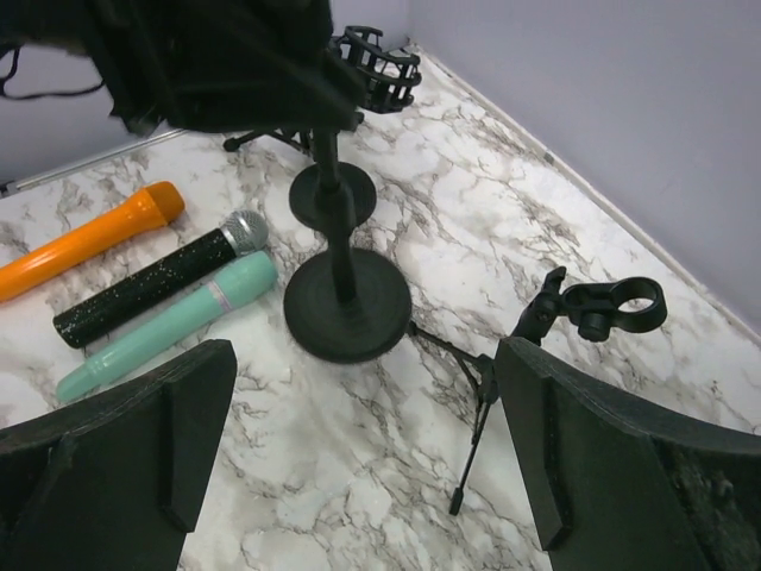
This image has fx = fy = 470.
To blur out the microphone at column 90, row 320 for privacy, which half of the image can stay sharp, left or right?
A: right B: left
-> A
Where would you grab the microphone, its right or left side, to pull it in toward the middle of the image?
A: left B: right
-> B
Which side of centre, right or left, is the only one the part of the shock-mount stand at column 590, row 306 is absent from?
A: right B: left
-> B
